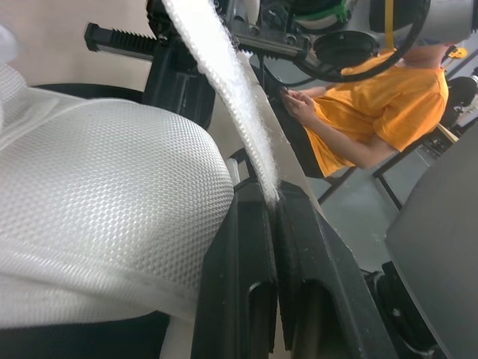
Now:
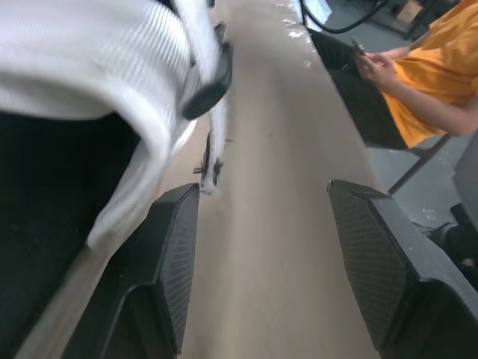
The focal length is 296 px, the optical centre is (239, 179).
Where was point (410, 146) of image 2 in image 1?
[325, 175]
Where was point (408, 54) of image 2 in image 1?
[325, 94]
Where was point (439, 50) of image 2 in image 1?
[349, 92]
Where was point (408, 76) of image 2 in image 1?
[324, 114]
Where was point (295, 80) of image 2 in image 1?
hidden
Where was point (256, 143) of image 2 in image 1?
hidden
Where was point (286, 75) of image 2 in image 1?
hidden
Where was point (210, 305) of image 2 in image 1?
out of view
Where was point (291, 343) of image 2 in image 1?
out of view
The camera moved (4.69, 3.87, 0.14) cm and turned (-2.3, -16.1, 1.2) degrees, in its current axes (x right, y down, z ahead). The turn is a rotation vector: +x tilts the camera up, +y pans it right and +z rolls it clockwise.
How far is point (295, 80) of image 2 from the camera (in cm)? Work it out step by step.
Match in image 1: hidden, so can't triangulate
Depth by eye ≈ 25.0 cm
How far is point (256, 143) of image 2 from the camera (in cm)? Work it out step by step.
Match in image 1: hidden, so can't triangulate
Depth by eye ≈ 18.2 cm
